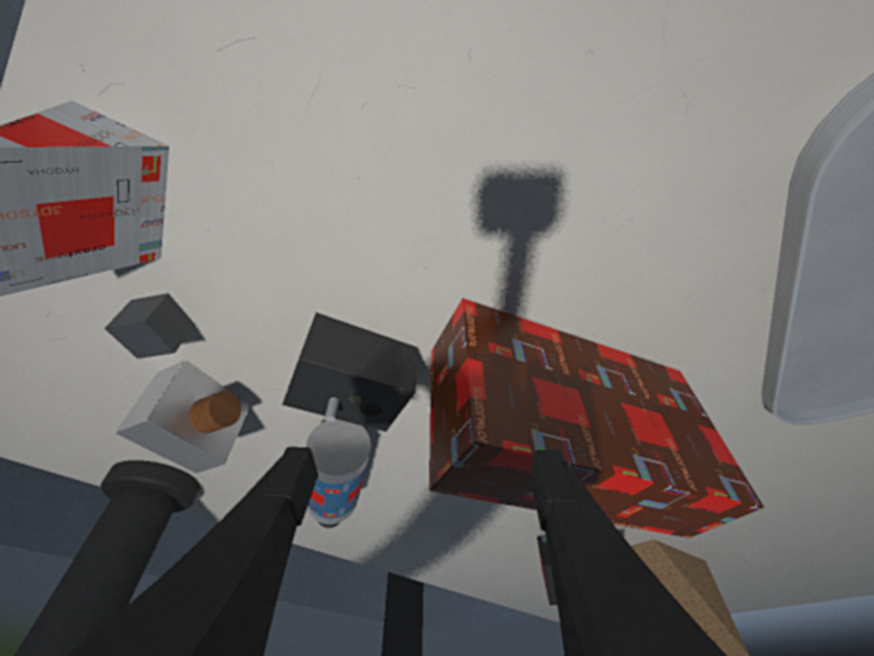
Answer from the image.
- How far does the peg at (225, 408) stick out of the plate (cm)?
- 2 cm
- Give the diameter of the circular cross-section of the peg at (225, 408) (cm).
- 3 cm
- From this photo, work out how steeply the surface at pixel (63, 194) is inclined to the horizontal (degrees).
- 58°
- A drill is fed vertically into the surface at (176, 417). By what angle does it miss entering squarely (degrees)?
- 90°
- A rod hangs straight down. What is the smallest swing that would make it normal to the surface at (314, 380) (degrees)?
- 0°
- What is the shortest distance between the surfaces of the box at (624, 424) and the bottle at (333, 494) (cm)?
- 11 cm
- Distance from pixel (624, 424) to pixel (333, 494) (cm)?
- 24 cm
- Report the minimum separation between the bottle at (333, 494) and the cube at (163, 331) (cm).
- 12 cm
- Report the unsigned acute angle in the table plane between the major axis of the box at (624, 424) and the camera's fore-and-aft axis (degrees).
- 67°
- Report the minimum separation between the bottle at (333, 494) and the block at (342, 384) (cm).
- 5 cm
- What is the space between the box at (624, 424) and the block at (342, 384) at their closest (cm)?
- 1 cm
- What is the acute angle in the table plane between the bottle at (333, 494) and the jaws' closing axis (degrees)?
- 75°
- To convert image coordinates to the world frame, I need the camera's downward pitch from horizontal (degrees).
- 47°
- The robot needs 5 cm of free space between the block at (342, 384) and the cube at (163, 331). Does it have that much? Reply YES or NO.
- YES
